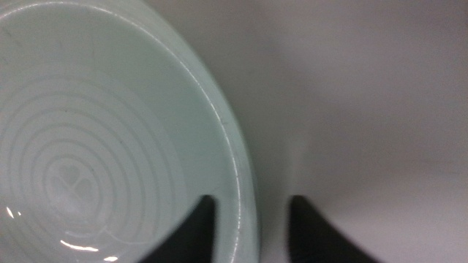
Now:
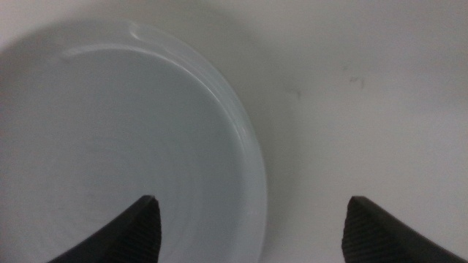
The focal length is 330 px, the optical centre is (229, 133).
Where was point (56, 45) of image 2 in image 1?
out of view
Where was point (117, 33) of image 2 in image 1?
out of view
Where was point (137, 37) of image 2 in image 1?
out of view
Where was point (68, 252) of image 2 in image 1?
on the gripper
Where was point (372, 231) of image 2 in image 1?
on the gripper
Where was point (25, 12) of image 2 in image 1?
out of view
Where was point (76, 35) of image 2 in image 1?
out of view
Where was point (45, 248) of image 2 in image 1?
out of view
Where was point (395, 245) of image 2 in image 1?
on the gripper
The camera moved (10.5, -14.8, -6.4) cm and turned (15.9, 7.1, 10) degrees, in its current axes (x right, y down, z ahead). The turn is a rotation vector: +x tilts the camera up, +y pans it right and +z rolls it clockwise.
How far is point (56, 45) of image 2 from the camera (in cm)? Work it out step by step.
In image 1: out of view, so can't triangulate
Estimated depth ≈ 19.5 cm
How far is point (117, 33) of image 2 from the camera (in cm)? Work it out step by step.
In image 1: out of view, so can't triangulate
Estimated depth ≈ 19.2 cm
